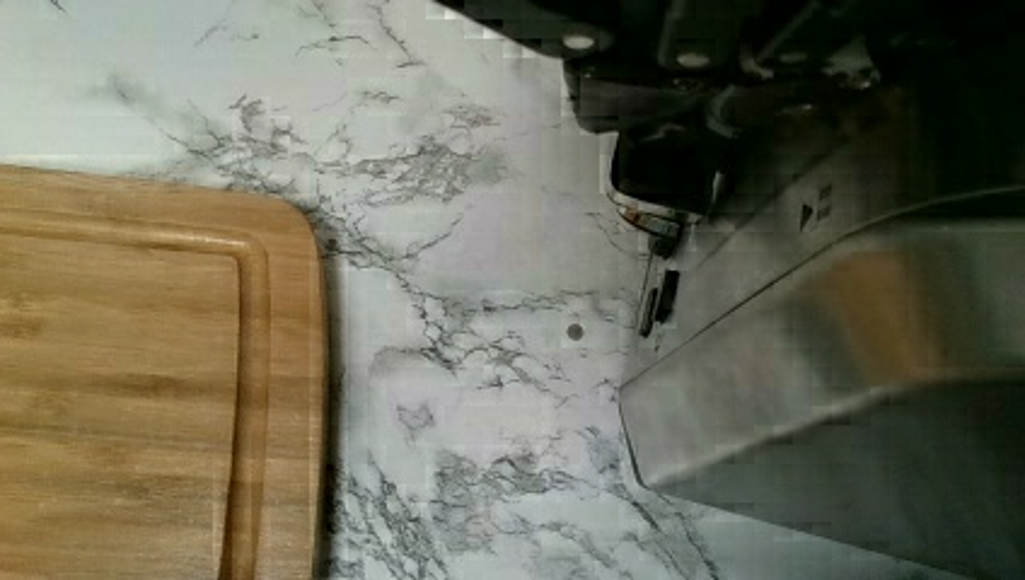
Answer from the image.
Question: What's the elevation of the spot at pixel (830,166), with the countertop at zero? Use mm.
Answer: 148 mm

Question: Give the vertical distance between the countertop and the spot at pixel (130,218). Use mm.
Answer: 19 mm

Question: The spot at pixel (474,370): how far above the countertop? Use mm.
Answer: 0 mm

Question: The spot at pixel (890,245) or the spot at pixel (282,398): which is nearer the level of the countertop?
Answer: the spot at pixel (282,398)

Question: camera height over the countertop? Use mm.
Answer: 256 mm

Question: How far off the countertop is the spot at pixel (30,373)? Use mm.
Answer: 19 mm

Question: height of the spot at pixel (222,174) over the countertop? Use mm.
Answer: 0 mm

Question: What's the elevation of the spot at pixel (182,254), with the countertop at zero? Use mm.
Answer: 18 mm

